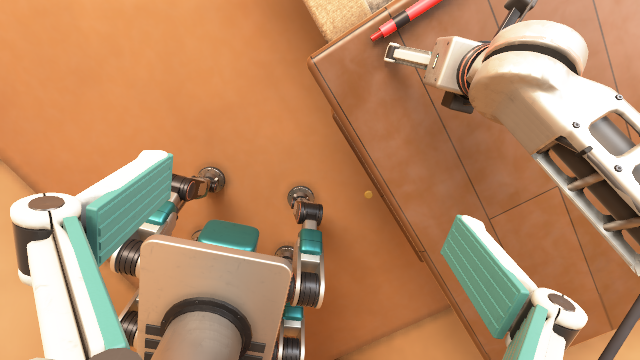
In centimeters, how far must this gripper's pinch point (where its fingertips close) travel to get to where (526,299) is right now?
9.8

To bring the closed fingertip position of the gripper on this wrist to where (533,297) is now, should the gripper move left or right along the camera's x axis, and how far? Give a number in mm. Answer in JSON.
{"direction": "right", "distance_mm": 79}

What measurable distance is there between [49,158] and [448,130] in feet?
4.261

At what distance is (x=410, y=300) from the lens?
1.412m

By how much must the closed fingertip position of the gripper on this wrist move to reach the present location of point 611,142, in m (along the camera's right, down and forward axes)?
(0.236, -0.043, 0.095)

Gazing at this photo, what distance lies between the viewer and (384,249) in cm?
131.3

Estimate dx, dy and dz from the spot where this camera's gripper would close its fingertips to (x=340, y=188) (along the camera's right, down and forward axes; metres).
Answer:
(0.077, 0.018, 1.040)

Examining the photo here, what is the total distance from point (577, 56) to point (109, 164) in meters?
1.306

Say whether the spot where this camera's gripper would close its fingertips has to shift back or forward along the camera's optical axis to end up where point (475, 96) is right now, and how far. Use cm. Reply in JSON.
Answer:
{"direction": "forward", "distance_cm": 15.3}

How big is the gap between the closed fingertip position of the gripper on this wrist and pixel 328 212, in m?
1.083

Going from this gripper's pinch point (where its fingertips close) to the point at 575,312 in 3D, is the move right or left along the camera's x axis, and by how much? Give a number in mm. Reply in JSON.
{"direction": "right", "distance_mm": 90}

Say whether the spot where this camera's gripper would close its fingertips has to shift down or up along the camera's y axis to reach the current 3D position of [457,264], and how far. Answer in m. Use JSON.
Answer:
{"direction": "down", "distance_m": 0.028}

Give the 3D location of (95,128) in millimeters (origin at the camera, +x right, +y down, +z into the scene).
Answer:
(-754, -173, 1121)

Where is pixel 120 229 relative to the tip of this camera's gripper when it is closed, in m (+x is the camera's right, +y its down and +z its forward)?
(-0.072, 0.005, -0.048)

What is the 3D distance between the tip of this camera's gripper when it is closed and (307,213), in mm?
753

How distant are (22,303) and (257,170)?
0.804 m

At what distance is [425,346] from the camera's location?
134.6 cm

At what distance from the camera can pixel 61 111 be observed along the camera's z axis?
3.605ft

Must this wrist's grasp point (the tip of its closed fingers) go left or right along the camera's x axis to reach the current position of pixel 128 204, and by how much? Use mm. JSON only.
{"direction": "left", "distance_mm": 70}

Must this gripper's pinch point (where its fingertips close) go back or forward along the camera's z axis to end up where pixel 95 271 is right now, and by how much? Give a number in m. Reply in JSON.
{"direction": "back", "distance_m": 0.089}
